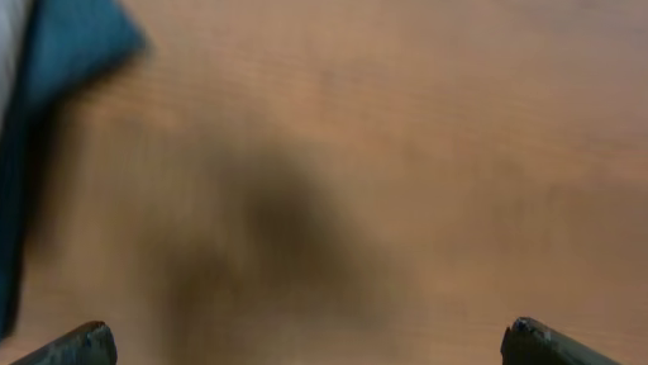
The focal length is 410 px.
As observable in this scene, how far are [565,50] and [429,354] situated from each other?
37.1cm

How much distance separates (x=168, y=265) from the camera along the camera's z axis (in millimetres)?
256

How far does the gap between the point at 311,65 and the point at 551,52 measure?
267 millimetres

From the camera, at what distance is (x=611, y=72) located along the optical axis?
0.45 metres

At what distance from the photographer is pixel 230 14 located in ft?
1.24

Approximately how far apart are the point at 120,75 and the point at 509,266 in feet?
1.09

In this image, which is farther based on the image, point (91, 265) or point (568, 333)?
point (568, 333)

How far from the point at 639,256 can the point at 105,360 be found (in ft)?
1.29

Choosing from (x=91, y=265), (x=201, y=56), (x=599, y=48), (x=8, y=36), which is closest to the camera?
(x=8, y=36)

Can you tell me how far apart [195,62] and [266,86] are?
6.2 cm

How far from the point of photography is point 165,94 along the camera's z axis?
1.047 ft

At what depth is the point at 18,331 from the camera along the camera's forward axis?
0.721ft

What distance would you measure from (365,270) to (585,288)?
172mm

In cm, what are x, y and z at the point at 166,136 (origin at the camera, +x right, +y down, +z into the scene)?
(-11.7, -3.4, 30.1)

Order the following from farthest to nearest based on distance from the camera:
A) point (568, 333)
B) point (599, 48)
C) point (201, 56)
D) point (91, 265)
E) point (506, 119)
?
1. point (599, 48)
2. point (506, 119)
3. point (201, 56)
4. point (568, 333)
5. point (91, 265)

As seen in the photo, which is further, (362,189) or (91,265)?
(362,189)

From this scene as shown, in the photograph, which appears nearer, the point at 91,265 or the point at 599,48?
the point at 91,265

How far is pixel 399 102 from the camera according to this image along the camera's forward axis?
0.36 m

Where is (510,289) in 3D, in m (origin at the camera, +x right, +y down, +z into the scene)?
(0.134, 0.077, 0.298)

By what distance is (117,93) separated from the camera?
1.019 ft

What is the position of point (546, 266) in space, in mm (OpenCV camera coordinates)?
(168, 64, 314)

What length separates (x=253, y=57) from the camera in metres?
0.36

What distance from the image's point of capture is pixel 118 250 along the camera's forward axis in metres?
0.25
